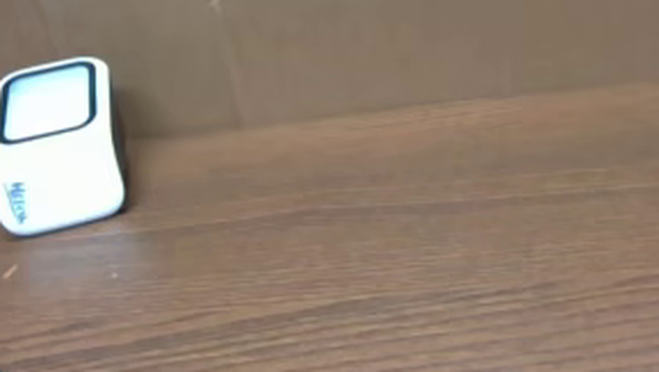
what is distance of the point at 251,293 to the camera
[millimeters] 439 millimeters
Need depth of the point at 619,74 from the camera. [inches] 23.5 inches
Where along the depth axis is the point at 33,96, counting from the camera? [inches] 22.4 inches
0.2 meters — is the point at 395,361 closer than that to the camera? no
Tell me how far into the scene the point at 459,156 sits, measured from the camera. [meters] 0.541 meters
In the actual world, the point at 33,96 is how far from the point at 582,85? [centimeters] 43.9 centimeters
